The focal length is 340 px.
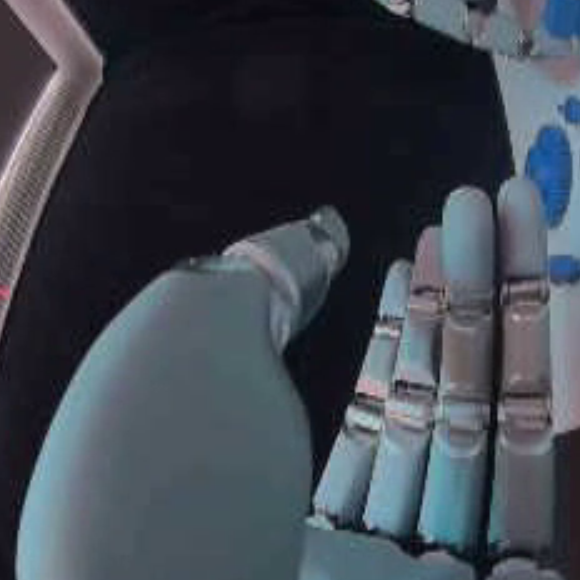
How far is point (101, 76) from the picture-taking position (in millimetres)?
1432

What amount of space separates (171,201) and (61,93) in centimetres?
93.4

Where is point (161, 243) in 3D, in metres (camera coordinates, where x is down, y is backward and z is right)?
(-0.103, -0.867, -0.343)

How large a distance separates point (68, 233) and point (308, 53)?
37.10 inches

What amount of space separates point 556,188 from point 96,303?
3.422 ft

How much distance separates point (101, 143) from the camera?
1179mm

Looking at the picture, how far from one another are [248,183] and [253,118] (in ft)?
0.594

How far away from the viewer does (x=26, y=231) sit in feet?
3.743

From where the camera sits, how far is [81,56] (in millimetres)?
1313

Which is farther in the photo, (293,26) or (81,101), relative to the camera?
(81,101)

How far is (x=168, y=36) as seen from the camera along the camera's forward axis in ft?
4.132

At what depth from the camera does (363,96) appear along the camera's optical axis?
78.1 cm

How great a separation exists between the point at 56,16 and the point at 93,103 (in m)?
0.391

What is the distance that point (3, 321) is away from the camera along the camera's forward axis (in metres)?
1.054

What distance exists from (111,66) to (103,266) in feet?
3.243

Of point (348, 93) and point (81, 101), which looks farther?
point (81, 101)

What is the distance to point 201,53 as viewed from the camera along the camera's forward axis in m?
1.104

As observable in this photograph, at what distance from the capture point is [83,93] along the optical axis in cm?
135.7

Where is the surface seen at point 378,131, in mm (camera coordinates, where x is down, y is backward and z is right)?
(-297, -741, 202)

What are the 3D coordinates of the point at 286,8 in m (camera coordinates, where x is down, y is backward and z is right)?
(-0.748, -0.993, -0.016)
